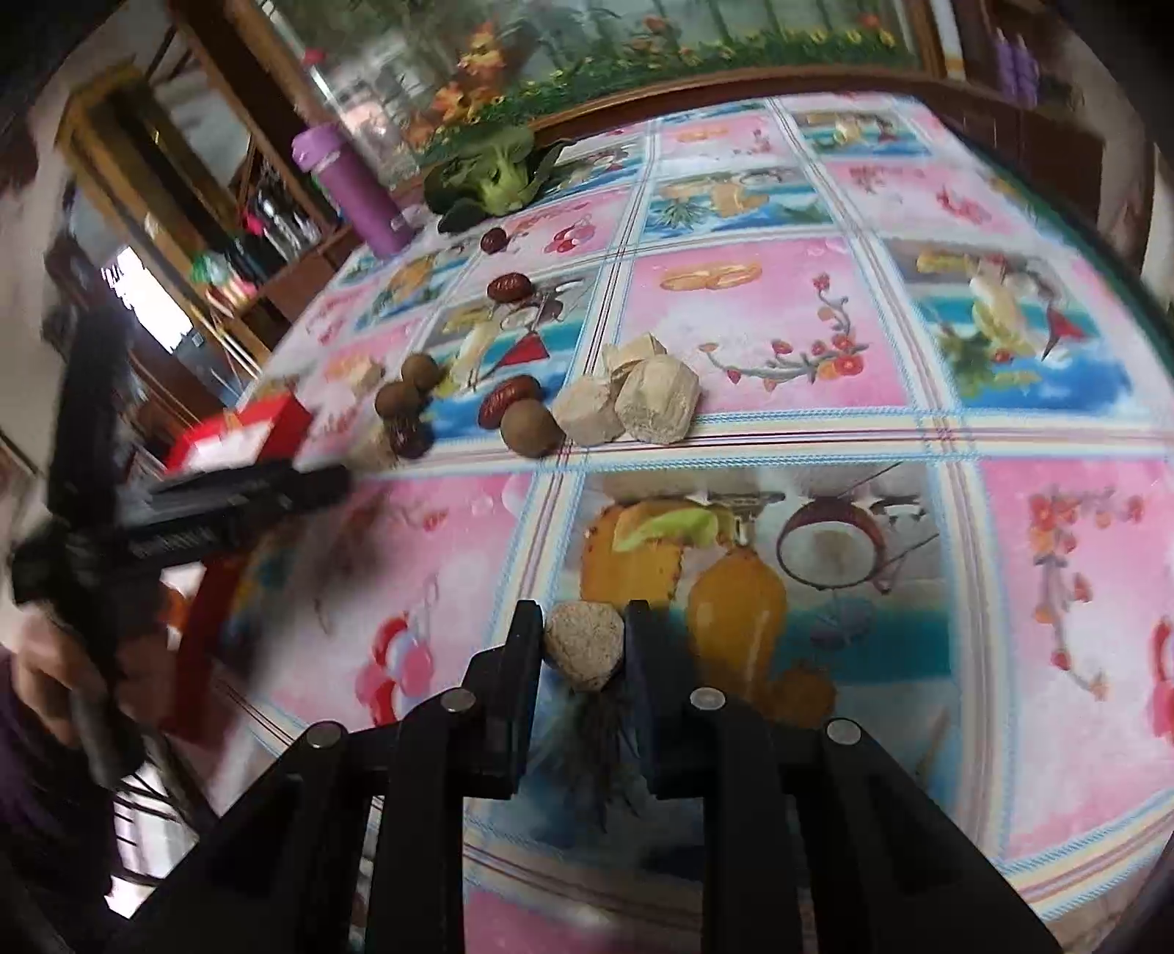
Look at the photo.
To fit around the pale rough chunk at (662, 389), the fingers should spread 26 mm.
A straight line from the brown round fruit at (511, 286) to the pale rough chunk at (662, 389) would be 155 mm long.
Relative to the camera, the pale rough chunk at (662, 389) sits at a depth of 146 mm.
